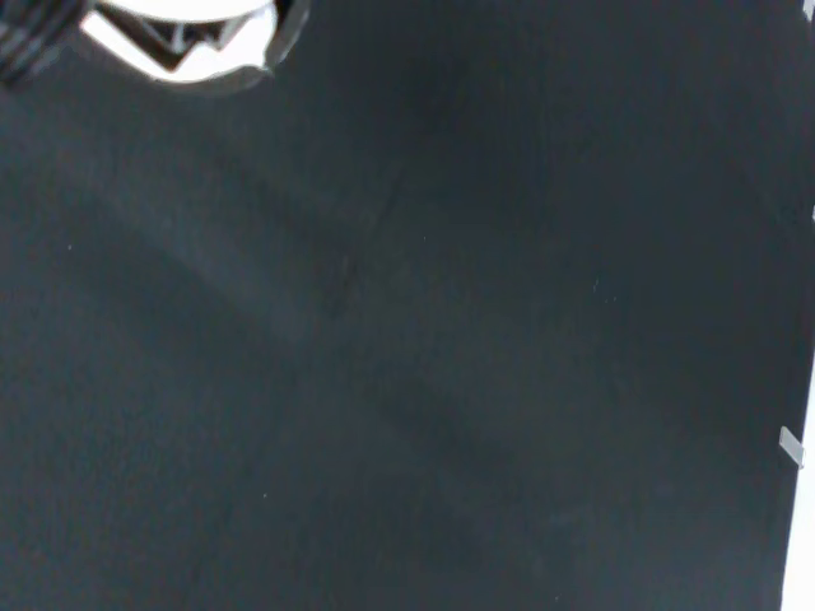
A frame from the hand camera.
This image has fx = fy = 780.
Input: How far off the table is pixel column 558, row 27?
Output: 0.0 in
